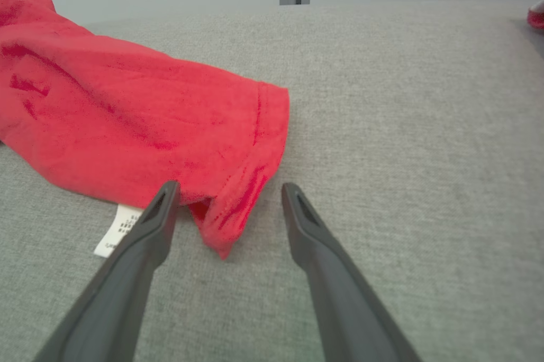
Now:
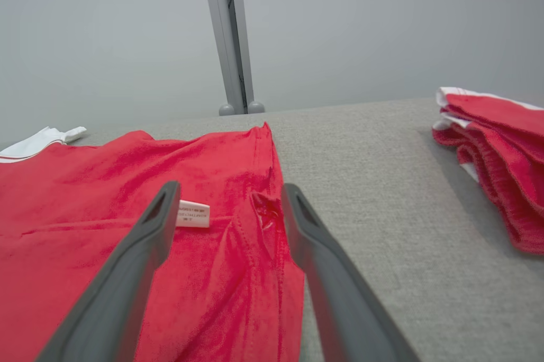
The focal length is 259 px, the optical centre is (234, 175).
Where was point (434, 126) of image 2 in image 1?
[532, 8]
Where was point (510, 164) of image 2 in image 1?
out of view
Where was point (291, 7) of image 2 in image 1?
out of view
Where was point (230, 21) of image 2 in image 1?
out of view
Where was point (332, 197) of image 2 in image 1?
[419, 58]
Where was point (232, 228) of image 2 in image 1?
moved
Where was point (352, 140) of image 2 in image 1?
[438, 20]
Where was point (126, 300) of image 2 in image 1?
on the gripper
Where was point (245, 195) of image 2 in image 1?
moved
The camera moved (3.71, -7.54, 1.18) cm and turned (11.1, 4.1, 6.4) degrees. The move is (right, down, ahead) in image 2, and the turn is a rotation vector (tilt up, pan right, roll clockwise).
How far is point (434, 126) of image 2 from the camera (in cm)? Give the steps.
Same point in image 1: (532, 8)
Lens distortion: too large to triangulate
Estimated depth ≈ 21.5 cm
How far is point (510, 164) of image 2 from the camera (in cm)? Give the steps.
Same point in image 1: out of view, so can't triangulate
Estimated depth ≈ 13.2 cm
